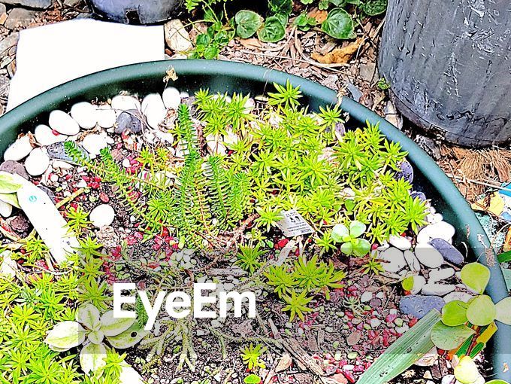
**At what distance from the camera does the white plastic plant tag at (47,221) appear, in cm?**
86.5 cm.

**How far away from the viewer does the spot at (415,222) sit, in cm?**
85.2 cm.

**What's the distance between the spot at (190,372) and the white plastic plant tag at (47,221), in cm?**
18.8 cm.

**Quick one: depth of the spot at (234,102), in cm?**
90.5 cm.

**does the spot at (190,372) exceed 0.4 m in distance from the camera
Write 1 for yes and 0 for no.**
1

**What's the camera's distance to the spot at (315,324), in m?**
0.819 m.

